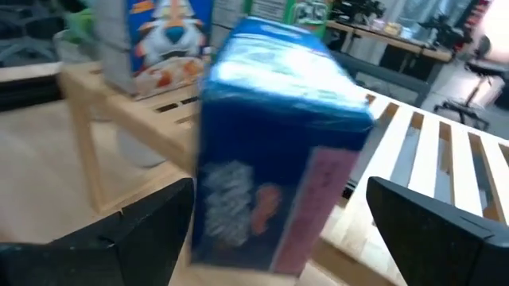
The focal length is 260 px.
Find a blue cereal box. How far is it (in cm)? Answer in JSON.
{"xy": [287, 118], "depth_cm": 6.0}
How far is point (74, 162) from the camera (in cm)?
35.9
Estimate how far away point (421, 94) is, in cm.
291.8
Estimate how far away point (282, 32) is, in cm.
11.6
